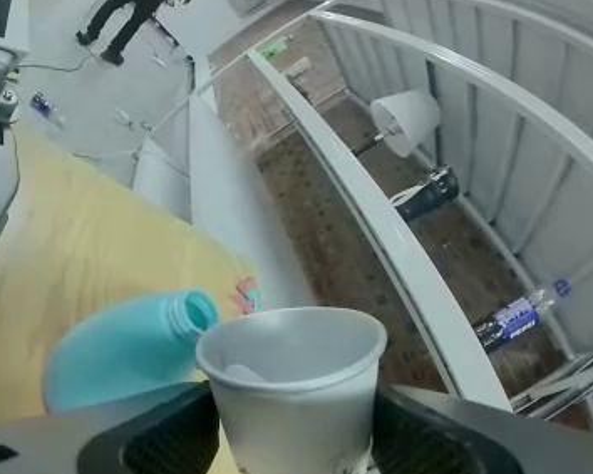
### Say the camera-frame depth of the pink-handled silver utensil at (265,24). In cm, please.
not in this picture

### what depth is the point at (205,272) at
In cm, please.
37.2

